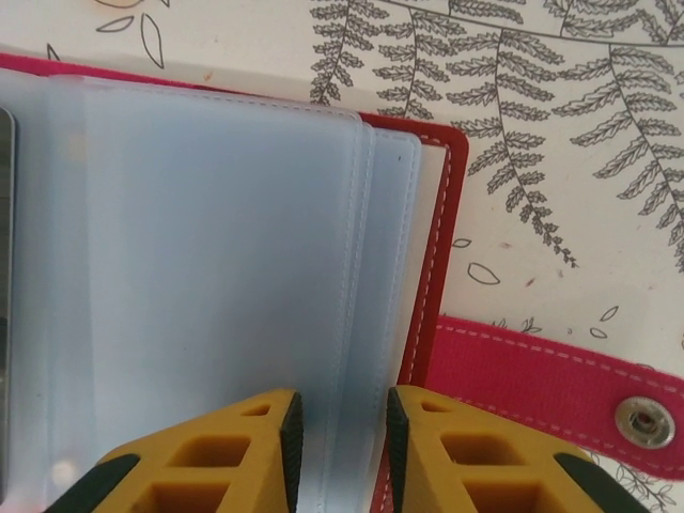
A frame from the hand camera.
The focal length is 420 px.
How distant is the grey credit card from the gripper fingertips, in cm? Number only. 8.9
